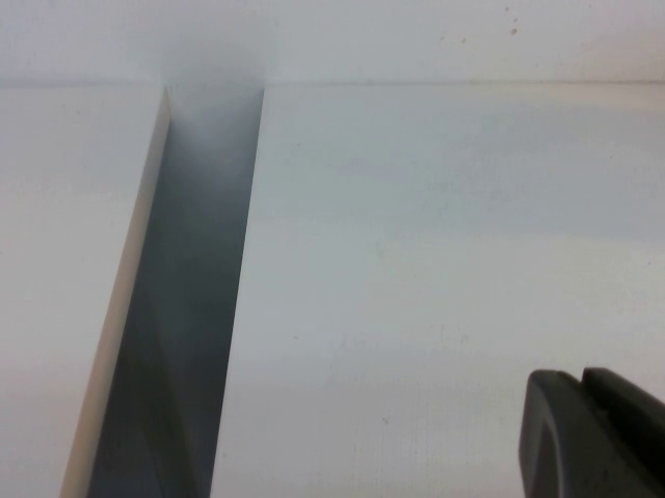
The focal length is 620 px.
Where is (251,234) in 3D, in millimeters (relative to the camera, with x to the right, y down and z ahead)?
(-50, -10, 379)

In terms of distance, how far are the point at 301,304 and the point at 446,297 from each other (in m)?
0.079

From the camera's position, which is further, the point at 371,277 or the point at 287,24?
the point at 287,24

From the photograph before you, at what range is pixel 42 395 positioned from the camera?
0.946 ft

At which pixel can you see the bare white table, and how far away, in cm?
(437, 259), 36.2 cm

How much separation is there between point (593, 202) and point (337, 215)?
6.57 inches

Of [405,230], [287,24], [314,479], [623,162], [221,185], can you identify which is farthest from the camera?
[221,185]

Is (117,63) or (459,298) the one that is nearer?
(459,298)

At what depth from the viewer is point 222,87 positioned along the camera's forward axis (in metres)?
0.527

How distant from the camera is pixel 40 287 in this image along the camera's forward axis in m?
0.343

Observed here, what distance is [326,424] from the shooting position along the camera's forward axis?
0.908 feet

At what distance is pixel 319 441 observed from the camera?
10.64 inches

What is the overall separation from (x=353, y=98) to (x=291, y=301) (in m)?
0.242

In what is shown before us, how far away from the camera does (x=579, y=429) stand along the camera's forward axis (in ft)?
0.298

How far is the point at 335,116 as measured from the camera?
19.39 inches

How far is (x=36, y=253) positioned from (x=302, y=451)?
206 millimetres

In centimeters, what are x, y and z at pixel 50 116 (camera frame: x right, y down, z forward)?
(-22.1, -10.5, 48.9)

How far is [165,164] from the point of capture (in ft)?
1.853
